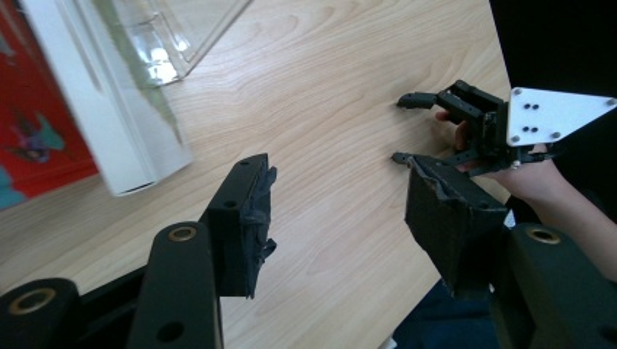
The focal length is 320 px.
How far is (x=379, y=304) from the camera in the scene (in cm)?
35.0

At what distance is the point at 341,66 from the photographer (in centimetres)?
33.0

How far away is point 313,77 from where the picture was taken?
31.0 centimetres

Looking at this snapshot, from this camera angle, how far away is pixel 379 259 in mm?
352

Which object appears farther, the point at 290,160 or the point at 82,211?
the point at 290,160

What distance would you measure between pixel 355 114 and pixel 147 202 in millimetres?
218

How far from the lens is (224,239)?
0.079 metres

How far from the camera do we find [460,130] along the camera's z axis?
1.290 ft

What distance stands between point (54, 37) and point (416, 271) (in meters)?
0.393

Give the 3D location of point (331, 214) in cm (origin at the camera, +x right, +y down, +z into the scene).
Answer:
(2.3, 4.0, 31.7)

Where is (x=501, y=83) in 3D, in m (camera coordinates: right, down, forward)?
(0.316, -0.149, 0.514)

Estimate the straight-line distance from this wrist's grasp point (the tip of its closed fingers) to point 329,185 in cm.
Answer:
20.7

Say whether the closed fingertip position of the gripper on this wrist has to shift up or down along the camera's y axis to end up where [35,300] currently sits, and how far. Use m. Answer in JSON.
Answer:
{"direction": "down", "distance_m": 0.020}

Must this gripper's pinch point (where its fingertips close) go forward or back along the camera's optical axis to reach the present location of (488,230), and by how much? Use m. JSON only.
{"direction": "back", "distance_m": 0.038}

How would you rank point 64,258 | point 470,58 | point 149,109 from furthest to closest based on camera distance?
point 470,58 > point 64,258 > point 149,109

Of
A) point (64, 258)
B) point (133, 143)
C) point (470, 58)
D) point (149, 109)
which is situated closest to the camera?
point (133, 143)

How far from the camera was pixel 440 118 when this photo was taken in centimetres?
39.4

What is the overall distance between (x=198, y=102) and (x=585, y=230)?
17.64 inches

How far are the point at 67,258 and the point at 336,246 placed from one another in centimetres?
21.9

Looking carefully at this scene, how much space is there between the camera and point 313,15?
1.024ft

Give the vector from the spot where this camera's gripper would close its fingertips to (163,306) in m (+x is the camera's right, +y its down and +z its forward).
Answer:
(-0.034, 0.020, -0.060)

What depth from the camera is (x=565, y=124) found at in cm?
28.0

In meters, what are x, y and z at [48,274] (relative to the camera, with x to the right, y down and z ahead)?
(-0.162, 0.062, 0.196)

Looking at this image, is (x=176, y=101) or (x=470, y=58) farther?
(x=470, y=58)

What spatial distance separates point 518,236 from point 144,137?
0.119m

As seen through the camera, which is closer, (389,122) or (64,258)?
(64,258)

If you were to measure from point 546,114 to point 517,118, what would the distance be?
0.023 meters
